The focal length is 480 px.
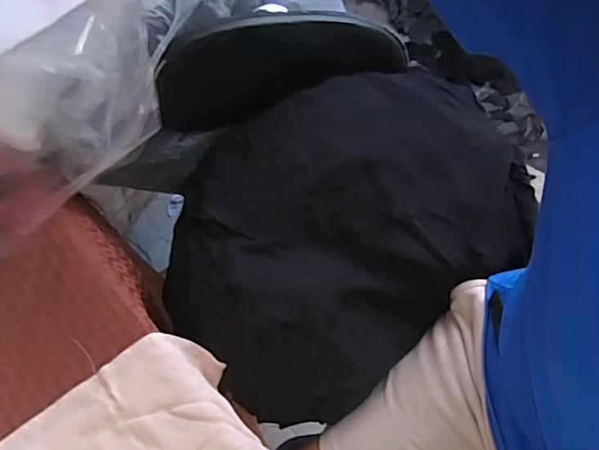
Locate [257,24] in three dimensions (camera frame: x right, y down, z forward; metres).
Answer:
(-0.046, -0.227, 0.559)

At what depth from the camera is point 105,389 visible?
0.484 m

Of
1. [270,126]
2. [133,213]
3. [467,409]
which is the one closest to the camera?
[467,409]

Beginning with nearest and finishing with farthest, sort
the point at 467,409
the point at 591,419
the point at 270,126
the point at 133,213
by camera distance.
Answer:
the point at 591,419 < the point at 467,409 < the point at 270,126 < the point at 133,213

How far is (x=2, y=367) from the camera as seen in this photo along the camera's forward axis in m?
0.508

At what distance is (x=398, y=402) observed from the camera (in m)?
0.533

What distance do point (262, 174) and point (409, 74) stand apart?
0.225 meters

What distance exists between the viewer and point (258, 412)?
594 mm

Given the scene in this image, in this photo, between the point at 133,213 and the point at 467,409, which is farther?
the point at 133,213

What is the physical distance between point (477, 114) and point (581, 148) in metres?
0.376

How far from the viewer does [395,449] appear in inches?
20.08

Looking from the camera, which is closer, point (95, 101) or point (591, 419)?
point (591, 419)

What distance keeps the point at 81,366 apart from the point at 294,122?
0.343 metres

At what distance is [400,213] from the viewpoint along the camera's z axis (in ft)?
1.715

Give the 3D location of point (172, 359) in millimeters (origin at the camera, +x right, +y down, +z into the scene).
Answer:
(-127, 137, 498)

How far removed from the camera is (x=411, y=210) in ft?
1.717

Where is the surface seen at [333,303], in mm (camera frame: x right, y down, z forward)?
(39, 86, 520)

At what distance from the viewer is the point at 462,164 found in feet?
1.745

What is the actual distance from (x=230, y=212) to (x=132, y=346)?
0.177 meters

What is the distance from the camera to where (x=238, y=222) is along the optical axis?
0.559m

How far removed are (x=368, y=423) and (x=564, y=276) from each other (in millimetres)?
348

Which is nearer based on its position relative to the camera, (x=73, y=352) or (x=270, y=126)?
(x=73, y=352)

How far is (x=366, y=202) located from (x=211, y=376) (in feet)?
0.880
